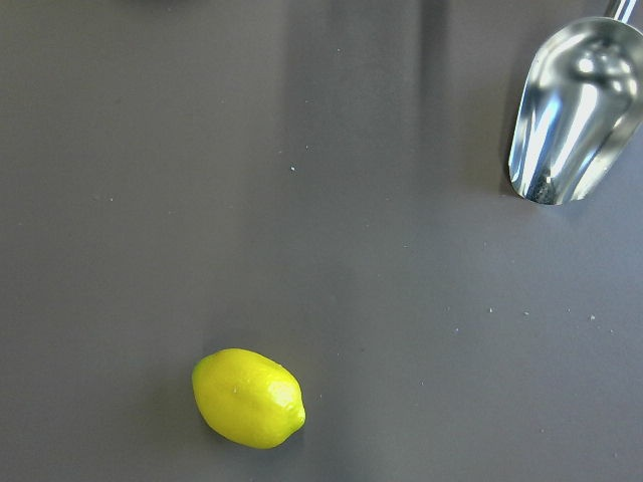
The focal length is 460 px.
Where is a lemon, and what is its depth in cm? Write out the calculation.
Position in the image: (246, 396)
Opposite edges: (193, 371), (302, 425)
Apparent span = sqrt((302 - 193)^2 + (425 - 371)^2) = 122 px
Real span: about 9.1 cm
Distance from the camera = focal length * real span / apparent span = 460 * 9.1 / 122 = 34.3 cm
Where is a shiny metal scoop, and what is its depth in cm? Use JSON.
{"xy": [581, 104], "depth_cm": 36.7}
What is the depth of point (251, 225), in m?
0.40
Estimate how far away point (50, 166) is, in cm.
42.6
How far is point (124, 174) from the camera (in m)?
0.42
